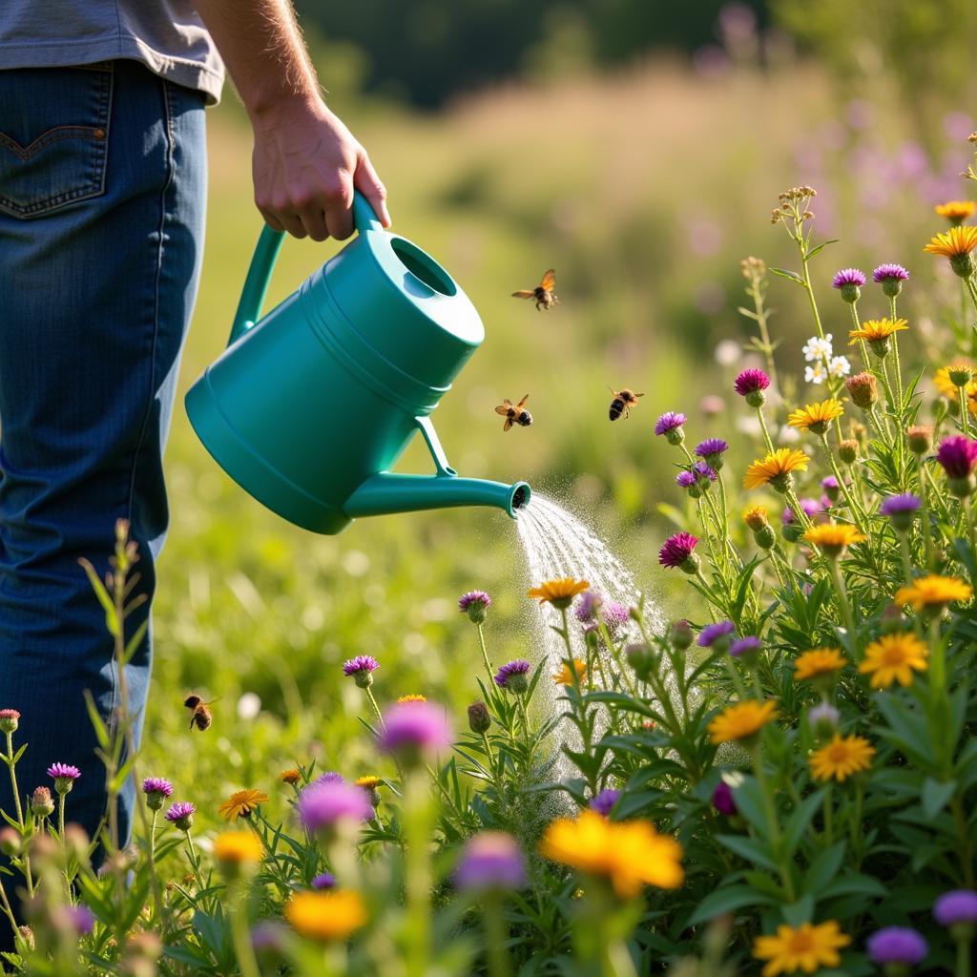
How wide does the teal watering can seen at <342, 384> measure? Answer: It's about 0.23 m across.
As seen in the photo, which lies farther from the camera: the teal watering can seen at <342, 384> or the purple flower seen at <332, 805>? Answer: Probably the teal watering can.
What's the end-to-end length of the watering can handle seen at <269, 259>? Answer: About 0.16 m, I think.
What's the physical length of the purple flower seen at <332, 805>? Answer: Best guess, 0.04 m.
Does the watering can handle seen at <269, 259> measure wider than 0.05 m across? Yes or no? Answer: no
